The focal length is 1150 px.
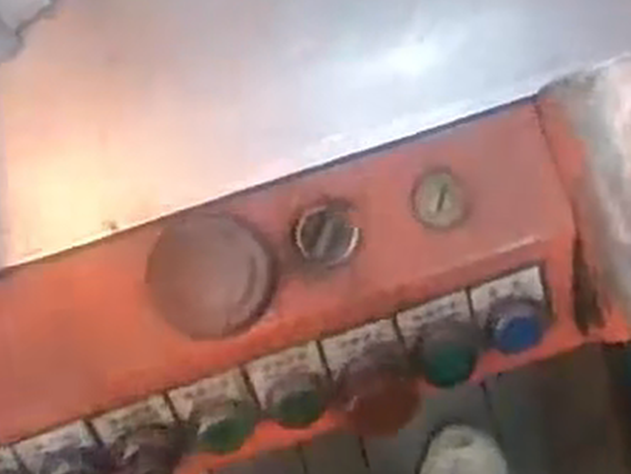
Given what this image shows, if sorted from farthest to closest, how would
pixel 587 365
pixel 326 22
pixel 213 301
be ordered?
pixel 587 365
pixel 326 22
pixel 213 301

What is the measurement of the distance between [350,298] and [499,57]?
146 mm

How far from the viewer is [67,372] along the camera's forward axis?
1.843 feet

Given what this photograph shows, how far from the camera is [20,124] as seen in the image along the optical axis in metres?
0.57

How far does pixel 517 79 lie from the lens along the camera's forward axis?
0.58 meters

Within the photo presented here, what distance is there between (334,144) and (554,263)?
0.13 metres

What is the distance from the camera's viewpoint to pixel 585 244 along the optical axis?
0.57m

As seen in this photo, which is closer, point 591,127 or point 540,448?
point 591,127

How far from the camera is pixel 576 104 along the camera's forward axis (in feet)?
1.81

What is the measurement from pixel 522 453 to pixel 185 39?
3.037ft

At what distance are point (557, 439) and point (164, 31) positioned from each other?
94.0cm

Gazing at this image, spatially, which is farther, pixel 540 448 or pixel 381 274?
pixel 540 448

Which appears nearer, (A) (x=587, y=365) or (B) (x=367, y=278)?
(B) (x=367, y=278)

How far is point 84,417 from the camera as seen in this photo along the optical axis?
566mm

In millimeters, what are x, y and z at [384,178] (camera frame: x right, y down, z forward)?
(34, -29, 573)

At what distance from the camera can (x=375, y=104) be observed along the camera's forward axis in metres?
0.59

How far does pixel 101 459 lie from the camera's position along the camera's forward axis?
0.58 m

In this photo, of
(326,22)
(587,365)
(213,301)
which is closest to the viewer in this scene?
(213,301)

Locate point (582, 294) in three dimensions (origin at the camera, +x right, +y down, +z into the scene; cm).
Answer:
(13.7, 2.9, 59.5)

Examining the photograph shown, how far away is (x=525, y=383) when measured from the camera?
4.491 feet

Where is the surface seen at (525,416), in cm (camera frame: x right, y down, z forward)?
(24.8, 21.2, 137.4)

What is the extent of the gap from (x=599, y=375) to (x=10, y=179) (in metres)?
0.95

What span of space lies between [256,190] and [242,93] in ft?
0.19
